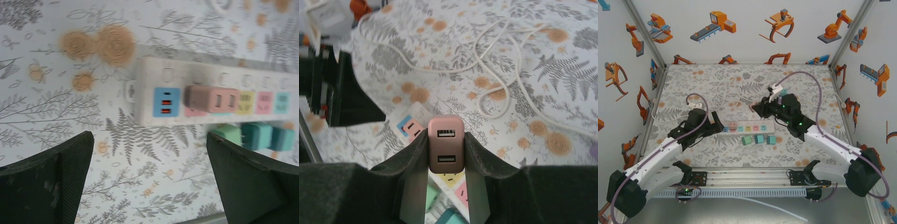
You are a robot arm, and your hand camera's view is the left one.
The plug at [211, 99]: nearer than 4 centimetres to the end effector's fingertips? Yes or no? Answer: No.
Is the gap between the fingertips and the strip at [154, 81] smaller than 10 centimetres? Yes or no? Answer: Yes.
